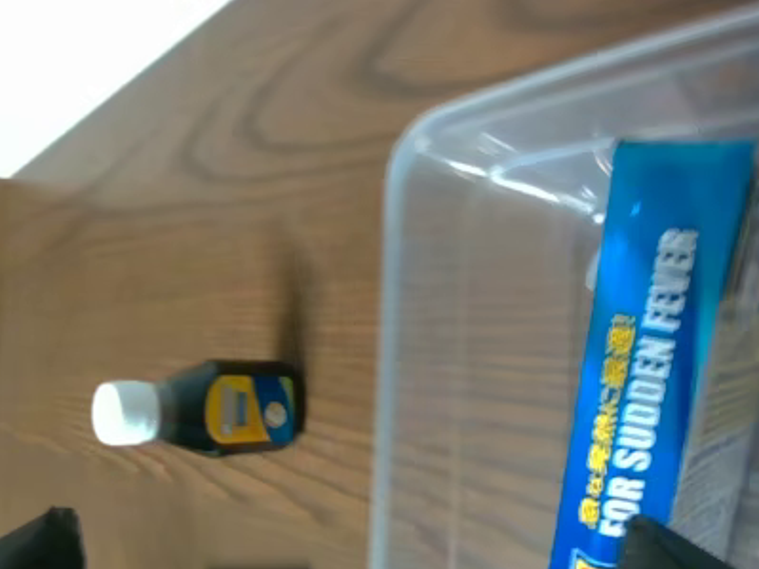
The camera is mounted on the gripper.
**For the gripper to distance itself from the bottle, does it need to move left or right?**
Right

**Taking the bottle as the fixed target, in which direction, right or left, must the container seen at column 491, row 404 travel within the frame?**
Left

